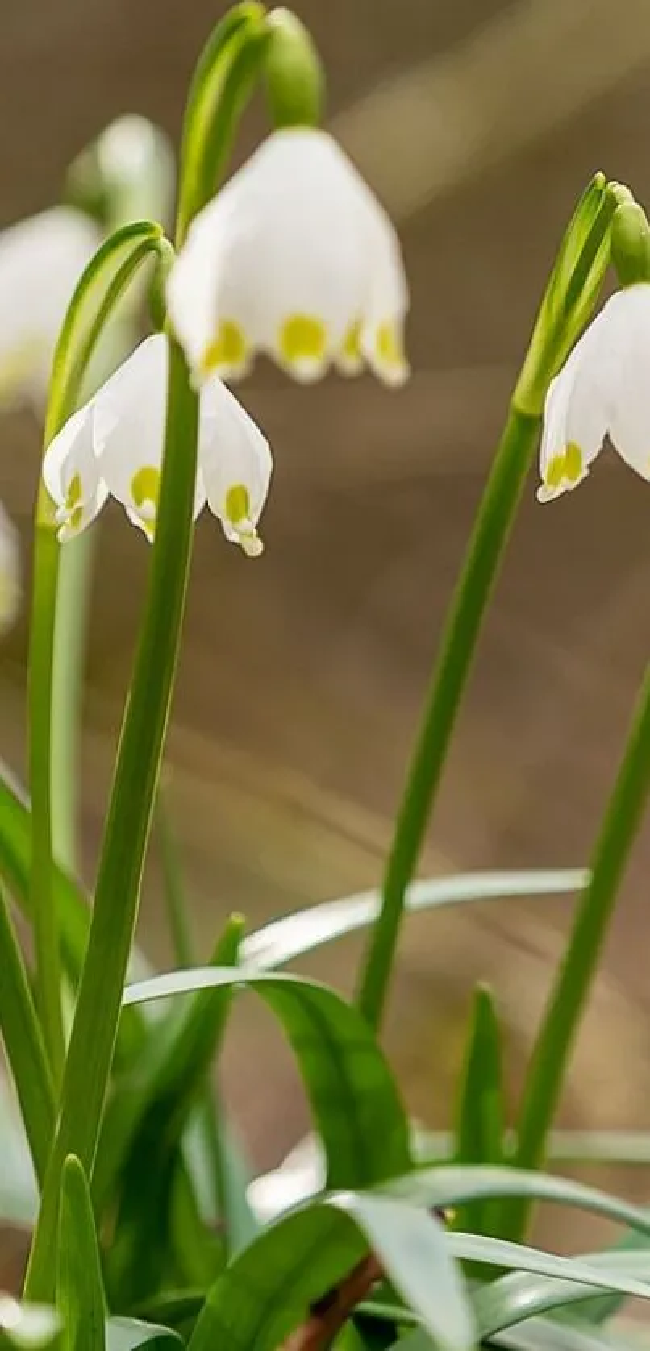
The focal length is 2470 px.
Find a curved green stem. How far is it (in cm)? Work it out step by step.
Position in the image: (123, 826)
Edges: (45, 1296), (181, 355)
Span in the image = √((181 - 45)² + (1296 - 355)²) = 951 px
Real span ≈ 9.5 cm
Depth = focal length × real span / span in the image = 2470 × 9.5 / 951 = 24.7 cm
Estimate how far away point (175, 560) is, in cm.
23.9
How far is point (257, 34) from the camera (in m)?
0.233
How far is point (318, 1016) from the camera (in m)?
0.301
